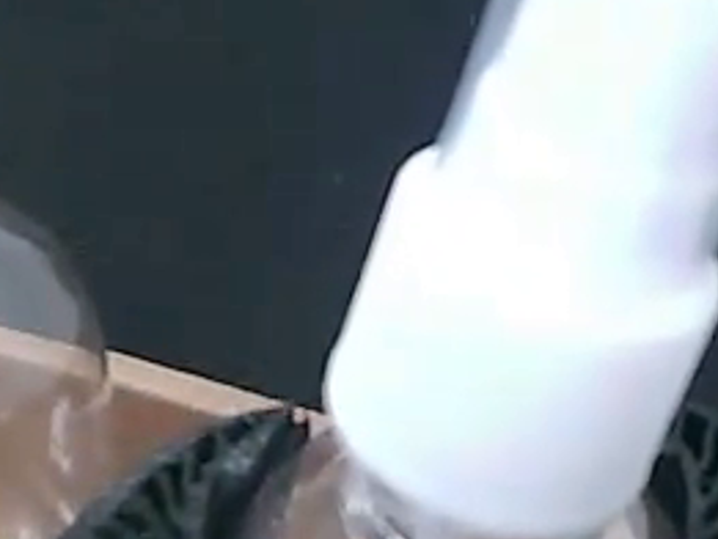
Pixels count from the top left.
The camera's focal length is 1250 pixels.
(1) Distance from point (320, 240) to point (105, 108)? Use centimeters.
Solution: 5.6 cm
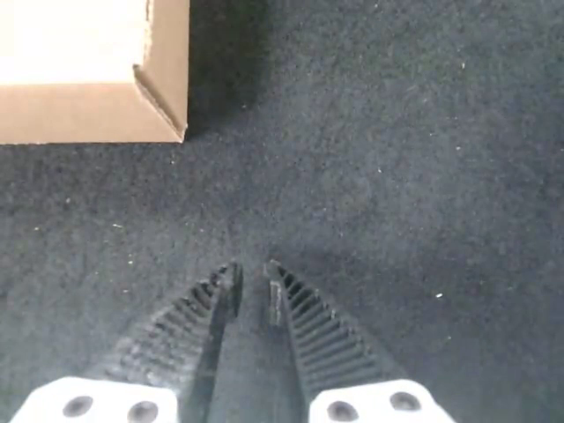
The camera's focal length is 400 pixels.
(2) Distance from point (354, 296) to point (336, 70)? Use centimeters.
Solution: 8.3 cm
